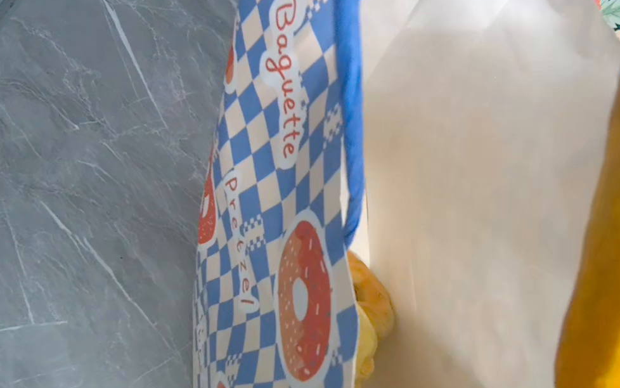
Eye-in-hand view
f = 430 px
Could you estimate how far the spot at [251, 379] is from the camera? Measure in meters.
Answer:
0.132
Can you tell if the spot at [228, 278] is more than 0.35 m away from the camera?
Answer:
nope
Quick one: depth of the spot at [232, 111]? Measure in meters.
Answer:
0.155
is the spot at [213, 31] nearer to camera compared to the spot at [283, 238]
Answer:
nope
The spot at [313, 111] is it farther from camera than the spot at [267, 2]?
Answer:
nope
